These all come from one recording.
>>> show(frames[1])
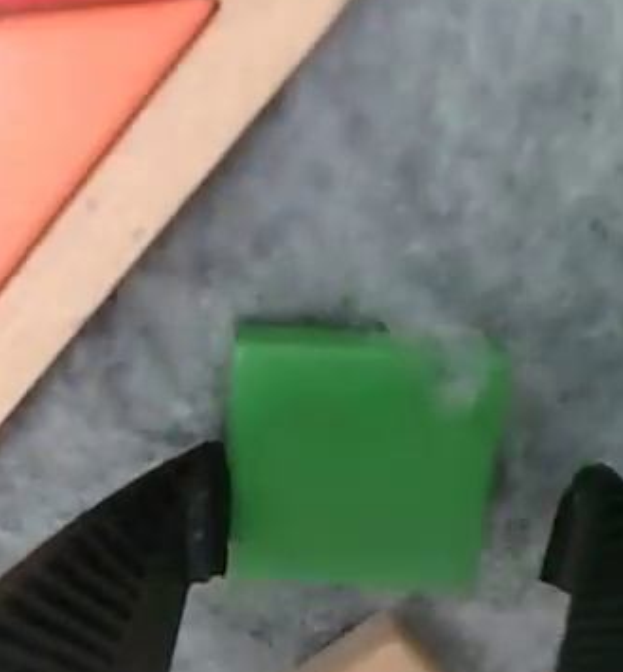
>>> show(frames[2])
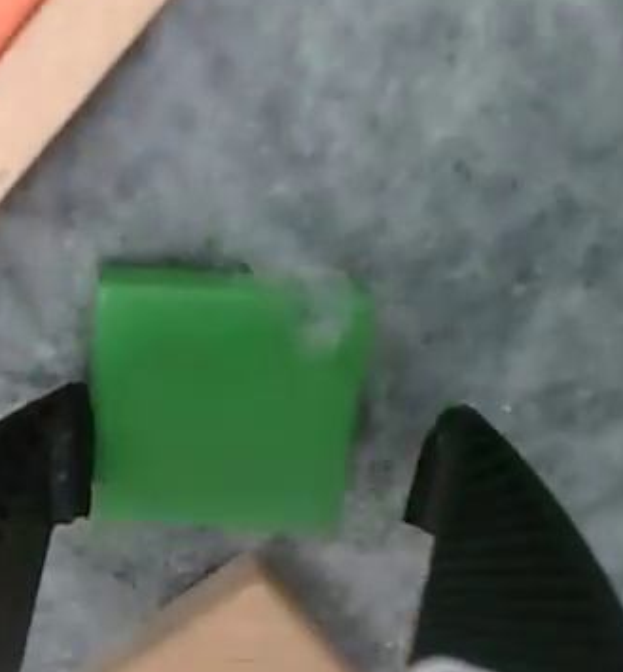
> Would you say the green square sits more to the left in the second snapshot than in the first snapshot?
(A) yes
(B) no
A
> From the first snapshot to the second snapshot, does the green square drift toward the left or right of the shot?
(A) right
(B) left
B
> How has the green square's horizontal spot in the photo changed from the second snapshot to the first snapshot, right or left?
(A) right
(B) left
A
